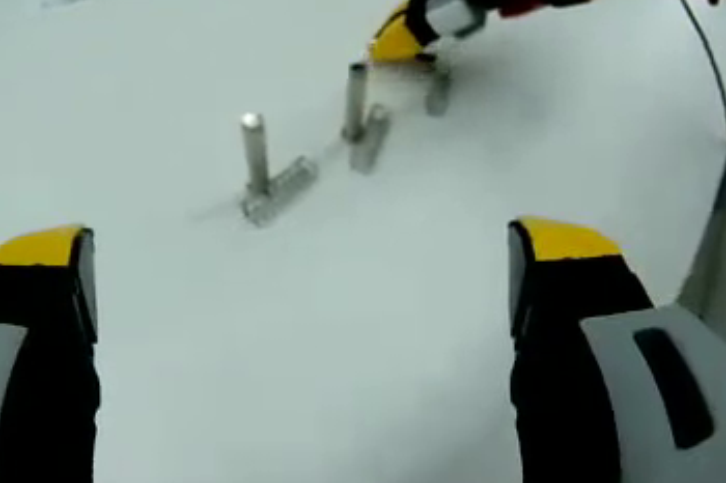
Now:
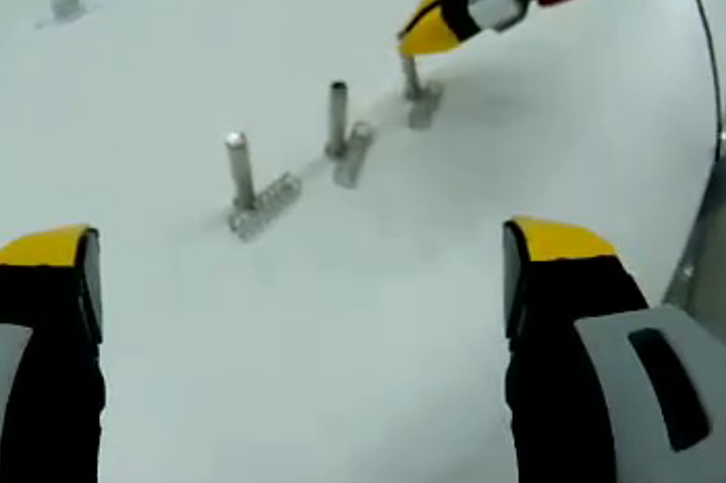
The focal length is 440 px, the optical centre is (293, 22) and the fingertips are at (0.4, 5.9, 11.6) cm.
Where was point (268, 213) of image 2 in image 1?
[282, 199]
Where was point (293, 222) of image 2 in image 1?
[307, 209]
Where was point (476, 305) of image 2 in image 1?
[480, 303]
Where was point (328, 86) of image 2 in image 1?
[347, 67]
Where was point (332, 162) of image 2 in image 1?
[349, 147]
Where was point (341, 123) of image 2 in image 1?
[358, 106]
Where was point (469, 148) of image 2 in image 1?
[485, 136]
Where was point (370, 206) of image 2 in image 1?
[384, 193]
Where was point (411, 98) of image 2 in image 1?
[429, 83]
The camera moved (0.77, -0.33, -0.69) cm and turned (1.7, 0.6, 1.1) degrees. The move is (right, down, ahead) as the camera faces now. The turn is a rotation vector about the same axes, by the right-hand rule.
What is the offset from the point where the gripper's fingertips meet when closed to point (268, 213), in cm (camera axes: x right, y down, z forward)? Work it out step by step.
Match in image 1: (282, 199)
Lens distortion: too large to triangulate
Depth ≈ 25.3 cm
Right of the camera ≈ -1.5 cm
Down from the camera ≈ 11.8 cm
Offset = (right, down, depth) − fingertips = (-1.5, 11.8, 25.3) − (0.4, 5.9, 11.6) = (-1.9, 5.9, 13.7) cm
Is that point where the fingertips would close? no
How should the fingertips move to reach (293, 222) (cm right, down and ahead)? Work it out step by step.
Match in image 1: (307, 209)
Lens distortion: too large to triangulate
Depth ≈ 24.7 cm
Right of the camera ≈ 0.0 cm
Down from the camera ≈ 12.1 cm
Offset = (right, down, depth) − fingertips = (0.0, 12.1, 24.7) − (0.4, 5.9, 11.6) = (-0.4, 6.2, 13.1) cm
Is that point where the fingertips would close? no
